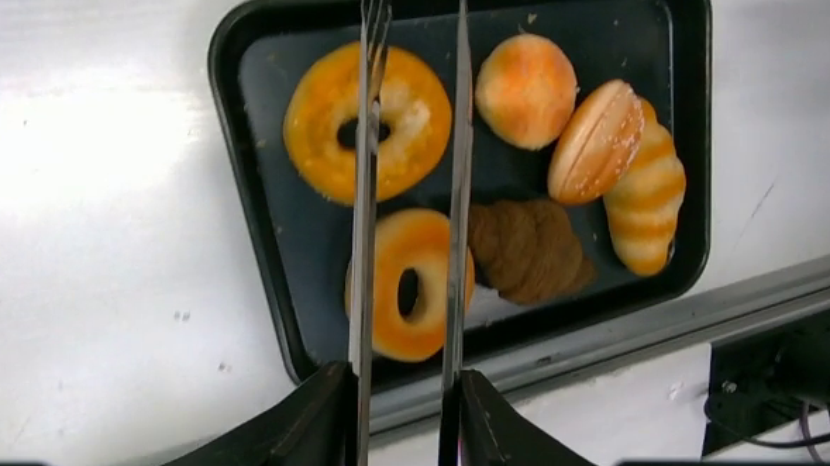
Which sideways move, left or right, lines the gripper up with the black tray near (636, 27)?
Right
Tell me the move, in the camera's own directions (left/right, up/down, forward/back), that brings the black tray near (636, 27) to where the round bun near (526, 90) is. Round it.
0.09 m to the left; 0.07 m down; 0.05 m back
